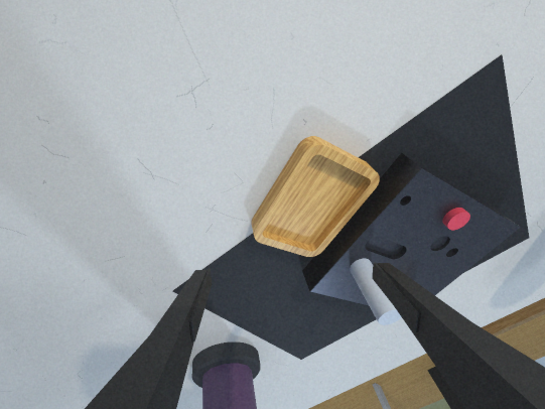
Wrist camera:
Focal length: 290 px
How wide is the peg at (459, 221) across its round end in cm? 2.0
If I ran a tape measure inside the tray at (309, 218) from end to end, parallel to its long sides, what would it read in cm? 8.3
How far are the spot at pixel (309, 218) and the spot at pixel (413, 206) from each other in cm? 8.5
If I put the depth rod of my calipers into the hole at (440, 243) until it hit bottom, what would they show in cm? 0.3
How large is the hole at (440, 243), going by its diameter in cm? 1.9
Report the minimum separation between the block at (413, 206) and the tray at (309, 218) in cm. 1.1
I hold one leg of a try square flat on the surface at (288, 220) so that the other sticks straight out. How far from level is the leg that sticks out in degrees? 90
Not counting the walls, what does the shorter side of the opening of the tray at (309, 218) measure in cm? 5.8
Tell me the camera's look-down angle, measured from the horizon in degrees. 53
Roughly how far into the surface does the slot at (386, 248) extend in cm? 0.5
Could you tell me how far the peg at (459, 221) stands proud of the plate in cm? 0.7
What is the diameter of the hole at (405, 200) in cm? 0.9
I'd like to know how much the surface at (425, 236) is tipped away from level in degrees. 0
